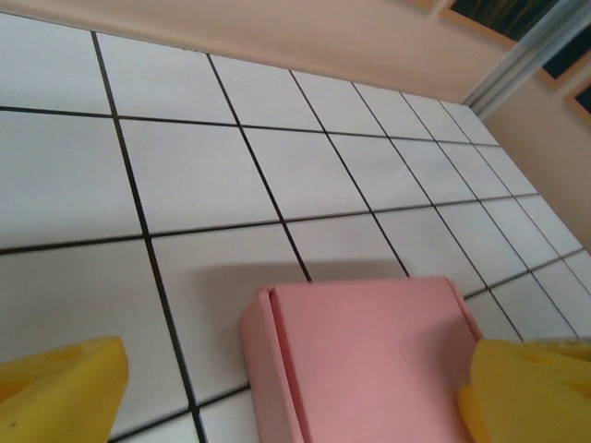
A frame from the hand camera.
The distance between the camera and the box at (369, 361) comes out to 19.3 cm.
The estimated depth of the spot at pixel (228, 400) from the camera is 18.8 cm.
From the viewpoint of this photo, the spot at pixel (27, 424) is 6.2 cm away.
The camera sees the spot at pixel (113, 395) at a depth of 8.8 cm.
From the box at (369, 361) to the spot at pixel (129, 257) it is 14.4 cm.
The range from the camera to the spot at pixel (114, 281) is 19.5 cm.
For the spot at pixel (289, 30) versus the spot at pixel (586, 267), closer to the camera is the spot at pixel (289, 30).
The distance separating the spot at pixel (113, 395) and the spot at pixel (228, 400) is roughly 11.2 cm.
